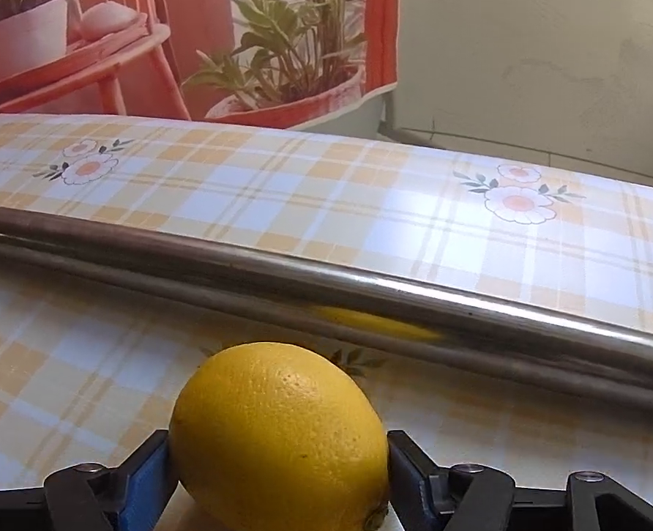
[request] How far off is the spot at (315, 521) from the big oval yellow lemon at (280, 443)? Answer in centimeters. Digits only.
[reply] 1.9
[request] Estimate the camera's range to the big oval yellow lemon at (280, 443). Answer in centimeters. Digits only.
[reply] 10.6
[request] What distance separates the spot at (185, 458) from the camera? Answer in centimeters. Digits only.
[reply] 11.3
[request] Give me the depth of the spot at (422, 505). Answer in centimeters. Digits only.
[reply] 9.0
[request] Say which is more distant from the camera: the spot at (552, 67) or the spot at (300, 362).
[reply] spot at (552, 67)
[request] What's the camera depth reading for the spot at (315, 521)? Answer in centimeters. Digits only.
[reply] 10.6
[request] Please identify which of the spot at (498, 34) and the spot at (594, 272) is nearest the camera.
[reply] spot at (594, 272)
